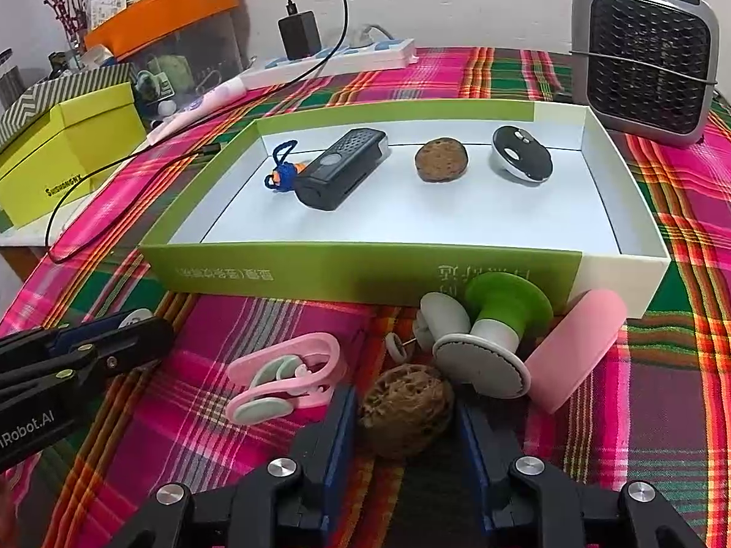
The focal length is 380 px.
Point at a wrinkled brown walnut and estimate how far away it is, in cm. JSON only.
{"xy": [406, 411], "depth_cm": 10.5}
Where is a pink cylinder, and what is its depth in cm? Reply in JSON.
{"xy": [578, 347], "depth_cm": 11.0}
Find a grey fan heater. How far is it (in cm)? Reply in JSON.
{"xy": [645, 59], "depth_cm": 18.4}
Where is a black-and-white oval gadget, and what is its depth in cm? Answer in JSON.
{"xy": [523, 163], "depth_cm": 19.2}
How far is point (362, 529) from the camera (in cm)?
10.4
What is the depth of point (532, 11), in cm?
42.2
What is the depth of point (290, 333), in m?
0.159
